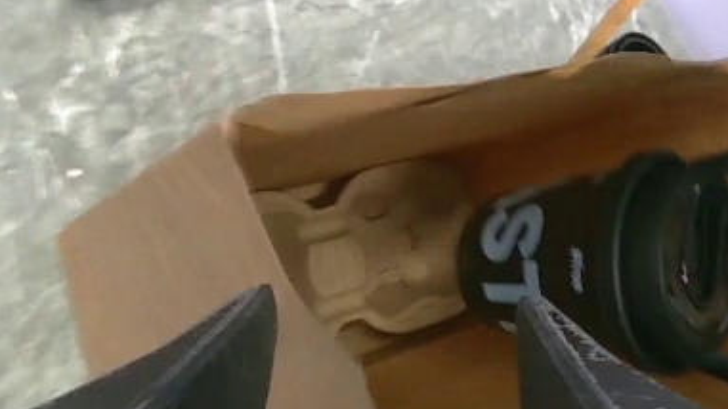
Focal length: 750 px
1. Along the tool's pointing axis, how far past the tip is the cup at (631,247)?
Around 8.2 centimetres.
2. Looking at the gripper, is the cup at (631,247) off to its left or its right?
Right.
